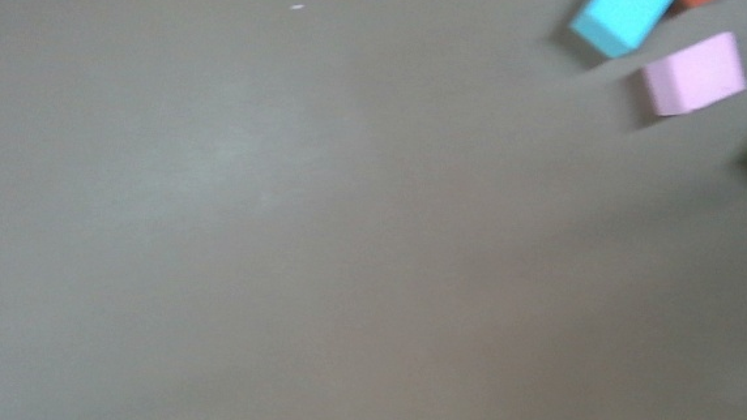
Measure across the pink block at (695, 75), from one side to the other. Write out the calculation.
Physical size ≈ 6.2 cm
Opposite edges: (684, 48), (708, 104)
Size in pixels = √((708 − 684)² + (104 − 48)²) = 61 px
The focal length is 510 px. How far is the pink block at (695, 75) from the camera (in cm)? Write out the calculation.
Depth = focal length × physical size / size in pixels = 510 × 6.2 / 61 = 51.8 cm
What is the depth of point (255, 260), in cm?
61.8
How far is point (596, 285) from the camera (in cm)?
62.7
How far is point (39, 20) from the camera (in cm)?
54.7
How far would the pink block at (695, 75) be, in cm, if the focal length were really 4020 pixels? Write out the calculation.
Depth = focal length × physical size / size in pixels = 4020 × 6.2 / 61 = 408.6 cm
